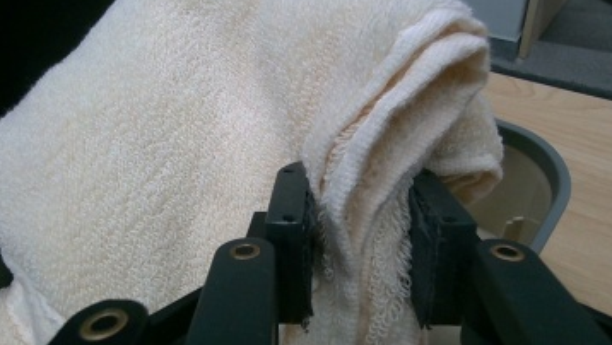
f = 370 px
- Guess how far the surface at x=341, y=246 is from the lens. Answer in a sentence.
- From where the picture was taken, the surface at x=341, y=246 is about 9 centimeters away.
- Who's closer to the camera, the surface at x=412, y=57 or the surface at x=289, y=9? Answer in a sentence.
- Of the surface at x=412, y=57 and the surface at x=289, y=9, the lower depth value goes to the surface at x=412, y=57.
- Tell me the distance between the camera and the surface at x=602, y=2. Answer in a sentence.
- The estimated depth of the surface at x=602, y=2 from the camera is 133 centimeters.
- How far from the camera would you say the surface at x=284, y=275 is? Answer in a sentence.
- The surface at x=284, y=275 has a depth from the camera of 8 centimeters.
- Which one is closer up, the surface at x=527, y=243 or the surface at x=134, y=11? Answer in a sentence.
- Comparing how far the surface at x=527, y=243 and the surface at x=134, y=11 are from the camera, the nearer is the surface at x=134, y=11.
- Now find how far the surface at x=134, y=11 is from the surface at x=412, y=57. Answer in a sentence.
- The vector from the surface at x=412, y=57 to the surface at x=134, y=11 has a length of 12 centimeters.
